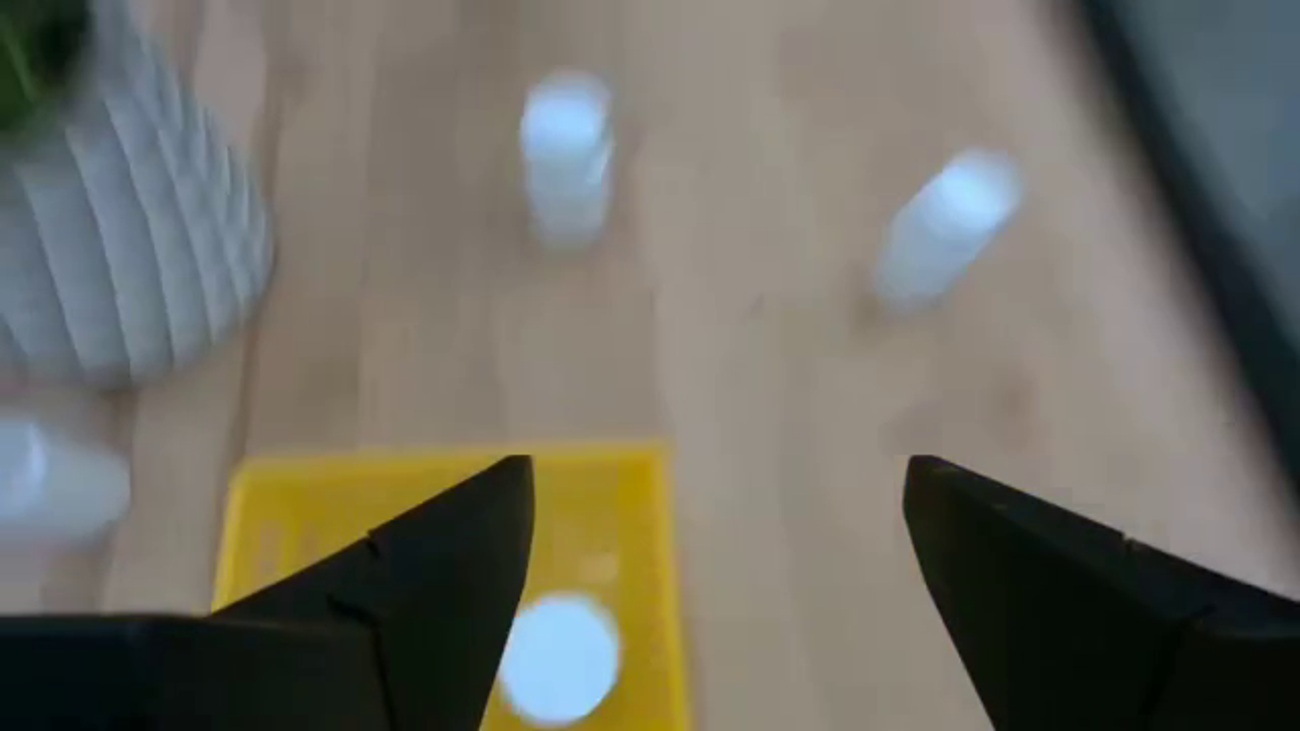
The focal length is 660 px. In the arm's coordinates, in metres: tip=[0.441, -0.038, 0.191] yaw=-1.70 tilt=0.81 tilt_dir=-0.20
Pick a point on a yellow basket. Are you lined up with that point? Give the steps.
Yellow basket: pixel (309, 500)
Going straight down, the gripper lands at: (644, 603)
Gap right in the image ~ -0.141 m
Gap up in the image ~ 0.036 m
Image right, in the arm's axes = (cos(yaw), sin(yaw)) = (cos(-1.70), sin(-1.70)) = (-0.129, -0.992)
Image up, in the arm's axes = (-sin(yaw), cos(yaw)) = (0.992, -0.129)
Move = gap right * image right + gap up * image up = -0.141 * (-0.129, -0.992) + 0.036 * (0.992, -0.129) = (0.054, 0.135) m
Goal = tip + move = (0.441, -0.038) + (0.054, 0.135) = (0.495, 0.097) m
Distance to move = sqrt(0.054**2 + 0.135**2) = 0.145 m
Lined up (within 0.02 m)? 0.145 >= 0.02, so no
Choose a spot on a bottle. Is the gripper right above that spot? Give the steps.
Bottle: pixel (565, 141)
Going straight down, the gripper lands at: (644, 603)
Gap right in the image ~ -0.042 m
Gap up in the image ~ 0.181 m
Image right, in the arm's axes = (cos(yaw), sin(yaw)) = (cos(-1.70), sin(-1.70)) = (-0.129, -0.992)
Image up, in the arm's axes = (-sin(yaw), cos(yaw)) = (0.992, -0.129)
Move = gap right * image right + gap up * image up = -0.042 * (-0.129, -0.992) + 0.181 * (0.992, -0.129) = (0.185, 0.018) m
Goal = tip + move = (0.441, -0.038) + (0.185, 0.018) = (0.626, -0.020) m
Distance to move = sqrt(0.185**2 + 0.018**2) = 0.186 m
Lined up (within 0.02 m)? 0.186 >= 0.02, so no
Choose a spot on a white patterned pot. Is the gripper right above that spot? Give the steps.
White patterned pot: pixel (133, 214)
Going straight down, the gripper lands at: (644, 603)
Gap right in the image ~ -0.184 m
Gap up in the image ~ 0.112 m
Image right, in the arm's axes = (cos(yaw), sin(yaw)) = (cos(-1.70), sin(-1.70)) = (-0.129, -0.992)
Image up, in the arm's axes = (-sin(yaw), cos(yaw)) = (0.992, -0.129)
Move = gap right * image right + gap up * image up = -0.184 * (-0.129, -0.992) + 0.112 * (0.992, -0.129) = (0.135, 0.168) m
Goal = tip + move = (0.441, -0.038) + (0.135, 0.168) = (0.576, 0.130) m
Distance to move = sqrt(0.135**2 + 0.168**2) = 0.216 m
Lined up (within 0.02 m)? 0.216 >= 0.02, so no
